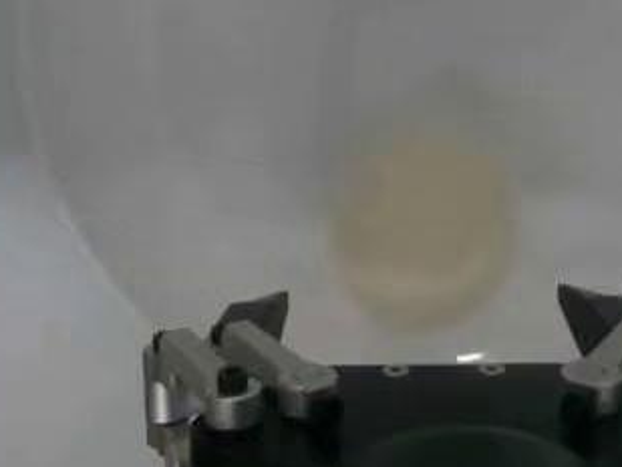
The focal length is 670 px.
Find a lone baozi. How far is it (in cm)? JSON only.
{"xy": [423, 222], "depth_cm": 29.1}
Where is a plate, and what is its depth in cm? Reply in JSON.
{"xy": [153, 73], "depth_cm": 26.1}
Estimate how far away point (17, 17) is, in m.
0.253
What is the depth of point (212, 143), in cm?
26.8
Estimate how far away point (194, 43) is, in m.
0.263
